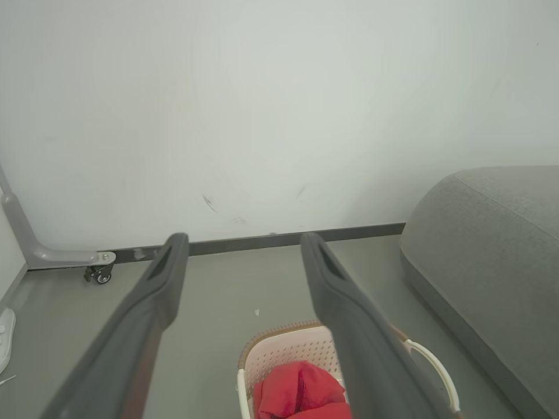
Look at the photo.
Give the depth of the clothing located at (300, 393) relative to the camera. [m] Roughly 0.435 meters
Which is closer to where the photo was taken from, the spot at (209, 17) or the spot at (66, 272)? The spot at (209, 17)
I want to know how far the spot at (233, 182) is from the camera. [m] Roughly 0.730 meters
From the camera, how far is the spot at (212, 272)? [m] Roughly 0.767 meters
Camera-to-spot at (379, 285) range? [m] Roughly 0.801 meters
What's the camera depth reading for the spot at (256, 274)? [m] Roughly 0.780 meters
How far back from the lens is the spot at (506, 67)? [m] Roughly 0.761 meters
